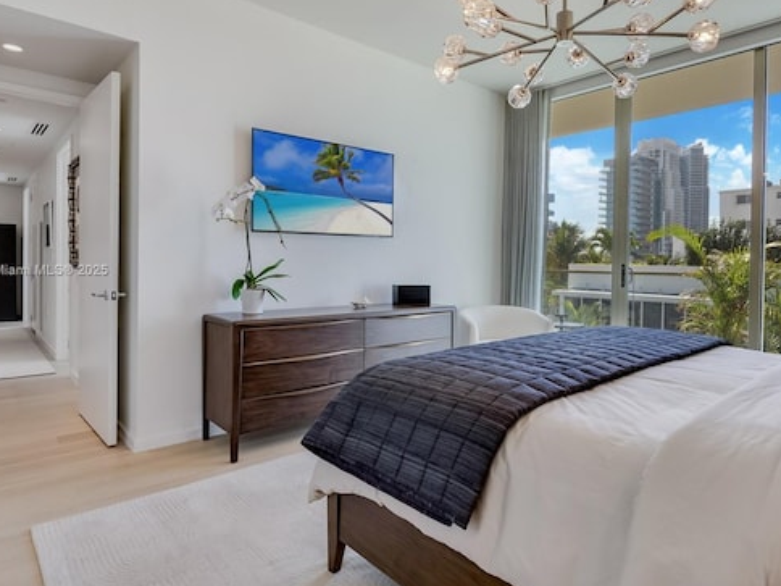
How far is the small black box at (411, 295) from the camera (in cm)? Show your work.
Endpoints: (392, 295), (430, 295)
Actual size ≈ 31.9 cm
Apparent size = 430 − 392 = 38 px
Focal length ≈ 490 px
Depth = focal length × actual size / apparent size = 490 × 31.9 / 38 = 411.3 cm
